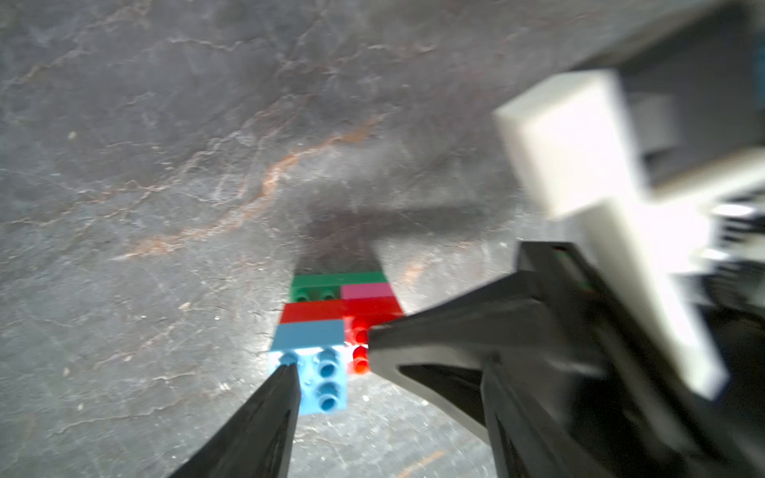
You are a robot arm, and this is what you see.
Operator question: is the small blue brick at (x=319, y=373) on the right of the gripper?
no
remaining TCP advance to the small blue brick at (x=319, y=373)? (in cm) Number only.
1.3
